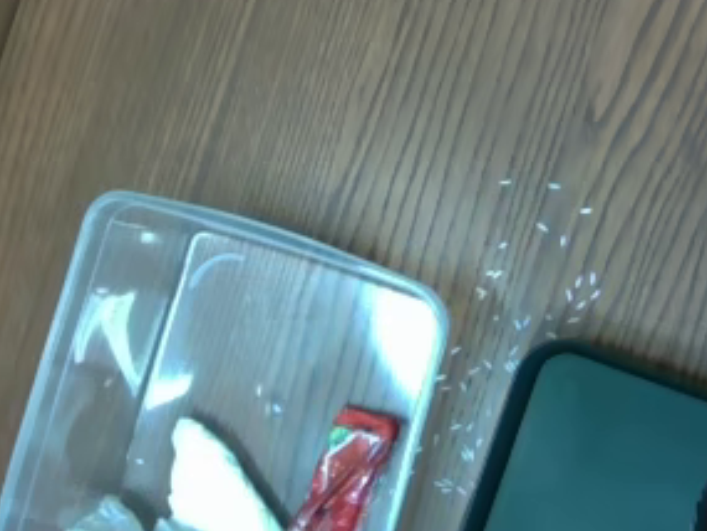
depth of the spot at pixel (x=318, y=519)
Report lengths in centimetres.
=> 44.4cm.
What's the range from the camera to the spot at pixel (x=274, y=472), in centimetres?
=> About 46.2cm from the camera.
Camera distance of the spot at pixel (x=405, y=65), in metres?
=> Estimated at 0.448m.
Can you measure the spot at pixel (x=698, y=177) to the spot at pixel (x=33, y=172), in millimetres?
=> Best guess: 394mm.
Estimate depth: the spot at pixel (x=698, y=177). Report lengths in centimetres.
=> About 40.8cm.
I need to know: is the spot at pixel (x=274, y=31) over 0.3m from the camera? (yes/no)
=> yes
